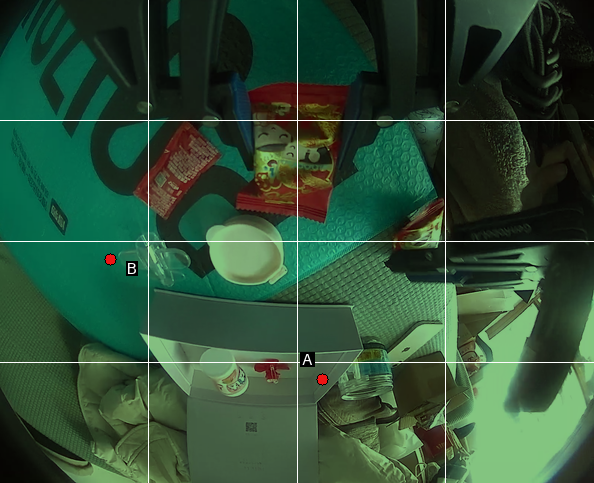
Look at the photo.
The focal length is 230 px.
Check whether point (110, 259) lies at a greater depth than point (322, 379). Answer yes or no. No
